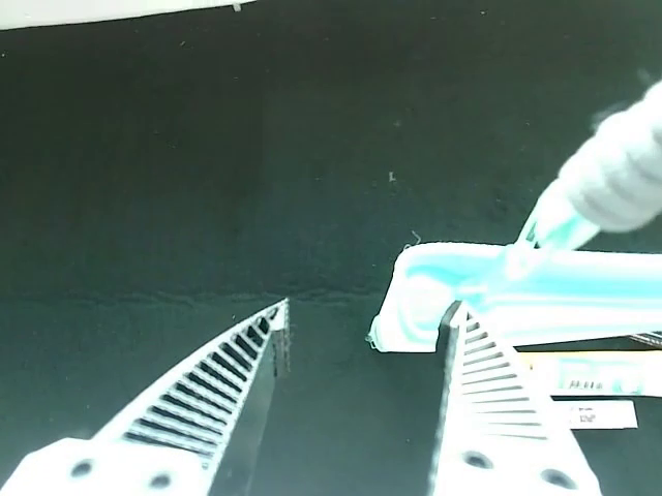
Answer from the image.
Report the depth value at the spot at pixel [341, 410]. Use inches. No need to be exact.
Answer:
Roughly 13 in from the viewpoint.
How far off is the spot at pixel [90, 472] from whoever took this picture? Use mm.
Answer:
That's 72 mm.
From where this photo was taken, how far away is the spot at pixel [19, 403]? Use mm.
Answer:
I'd estimate 372 mm.
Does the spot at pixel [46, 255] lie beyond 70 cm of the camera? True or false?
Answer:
false
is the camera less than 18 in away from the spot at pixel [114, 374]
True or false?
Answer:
true
